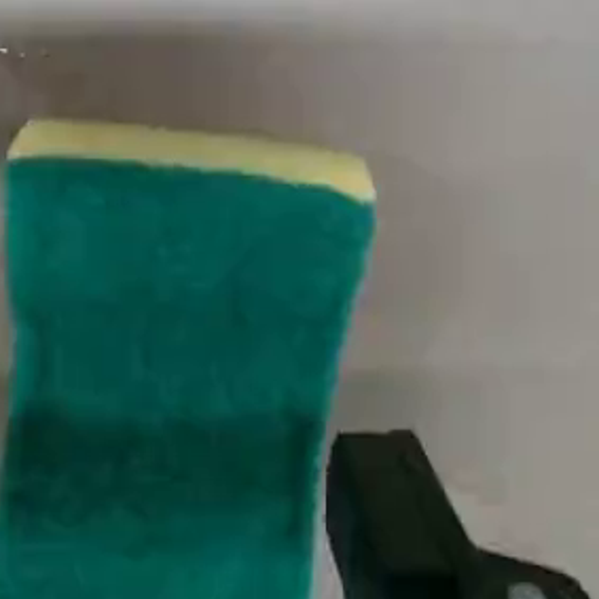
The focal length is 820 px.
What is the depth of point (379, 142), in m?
0.173
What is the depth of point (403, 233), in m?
0.179
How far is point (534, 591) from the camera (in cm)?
9.3
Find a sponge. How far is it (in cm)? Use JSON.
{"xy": [187, 263], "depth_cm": 14.5}
